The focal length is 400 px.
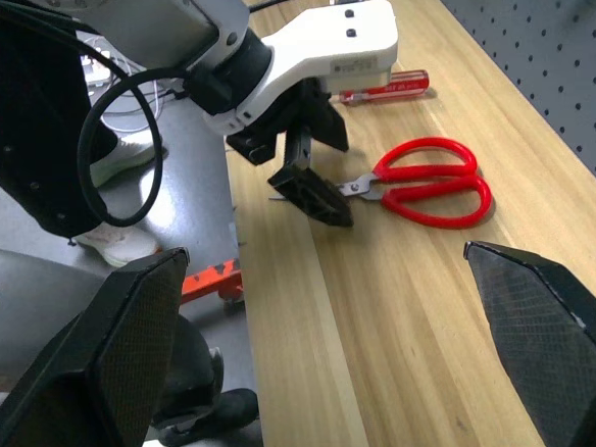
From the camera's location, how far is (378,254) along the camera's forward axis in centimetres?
27.7

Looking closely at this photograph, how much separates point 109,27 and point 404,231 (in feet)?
0.713

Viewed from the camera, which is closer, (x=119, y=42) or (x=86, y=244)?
(x=119, y=42)

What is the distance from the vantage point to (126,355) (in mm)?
69

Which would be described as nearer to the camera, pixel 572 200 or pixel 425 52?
pixel 572 200

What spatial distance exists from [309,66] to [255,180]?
0.128 m

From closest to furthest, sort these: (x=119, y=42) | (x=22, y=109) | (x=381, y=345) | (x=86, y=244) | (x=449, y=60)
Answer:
1. (x=119, y=42)
2. (x=381, y=345)
3. (x=449, y=60)
4. (x=22, y=109)
5. (x=86, y=244)

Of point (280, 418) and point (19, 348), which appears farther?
point (19, 348)

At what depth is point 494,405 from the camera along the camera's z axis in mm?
219

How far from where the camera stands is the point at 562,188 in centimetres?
30.8

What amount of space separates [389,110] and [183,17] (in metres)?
0.227

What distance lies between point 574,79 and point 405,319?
0.242 m

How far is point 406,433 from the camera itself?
0.212m

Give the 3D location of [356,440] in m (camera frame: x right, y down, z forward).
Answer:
(0.031, 0.115, 0.211)

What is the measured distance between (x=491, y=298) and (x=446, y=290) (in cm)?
17.5

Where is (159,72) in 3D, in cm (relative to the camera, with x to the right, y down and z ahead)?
(-7.1, -7.8, 20.5)

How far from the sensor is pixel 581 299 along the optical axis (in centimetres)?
7.0

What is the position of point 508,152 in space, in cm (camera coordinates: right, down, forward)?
(17.5, -5.9, 33.3)

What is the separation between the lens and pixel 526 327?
0.260 ft

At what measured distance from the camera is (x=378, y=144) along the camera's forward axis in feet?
1.125

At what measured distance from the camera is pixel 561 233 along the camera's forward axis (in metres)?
0.283

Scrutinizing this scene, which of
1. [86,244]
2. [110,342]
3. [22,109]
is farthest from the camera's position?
[86,244]

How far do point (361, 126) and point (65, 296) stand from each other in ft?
0.937
